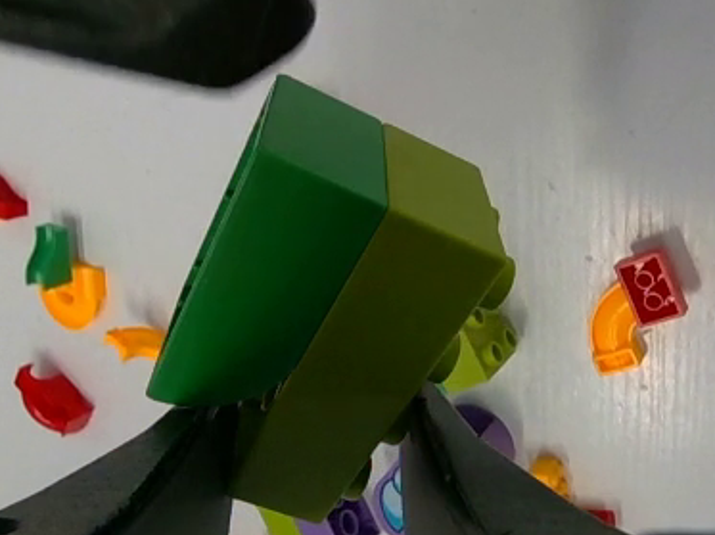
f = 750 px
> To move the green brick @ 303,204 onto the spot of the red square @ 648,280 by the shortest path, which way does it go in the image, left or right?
Right
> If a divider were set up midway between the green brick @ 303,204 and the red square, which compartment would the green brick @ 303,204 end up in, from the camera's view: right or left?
Left
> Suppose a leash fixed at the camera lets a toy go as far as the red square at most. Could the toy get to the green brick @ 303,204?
Yes
